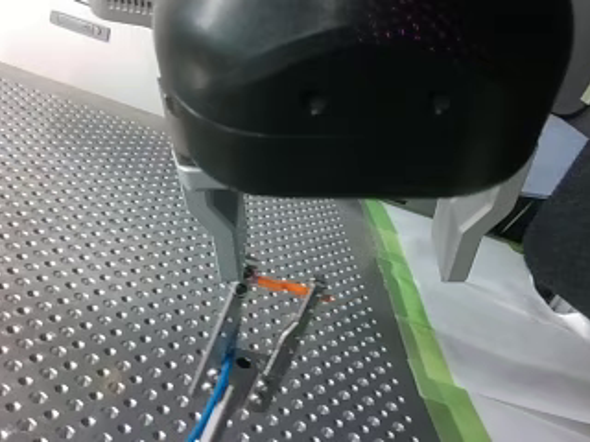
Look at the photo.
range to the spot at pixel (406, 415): 420 millimeters
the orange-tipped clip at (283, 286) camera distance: 197 millimeters
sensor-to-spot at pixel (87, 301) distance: 402 millimeters
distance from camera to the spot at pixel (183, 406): 351 millimeters
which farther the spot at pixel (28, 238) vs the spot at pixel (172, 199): the spot at pixel (172, 199)
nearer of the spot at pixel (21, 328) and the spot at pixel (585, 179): the spot at pixel (21, 328)
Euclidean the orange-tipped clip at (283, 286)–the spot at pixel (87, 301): 252 millimeters
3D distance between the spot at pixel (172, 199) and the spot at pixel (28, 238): 175 millimeters
